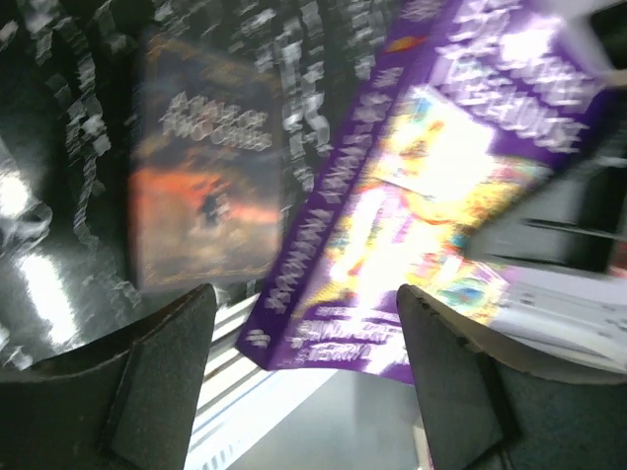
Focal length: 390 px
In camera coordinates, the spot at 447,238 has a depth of 19.7 cm.
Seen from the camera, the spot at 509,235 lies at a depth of 20.6 cm.
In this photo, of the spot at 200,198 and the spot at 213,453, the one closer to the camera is the spot at 200,198.
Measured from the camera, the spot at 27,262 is 26.8 cm away.
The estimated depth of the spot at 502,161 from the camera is 19.5 cm.
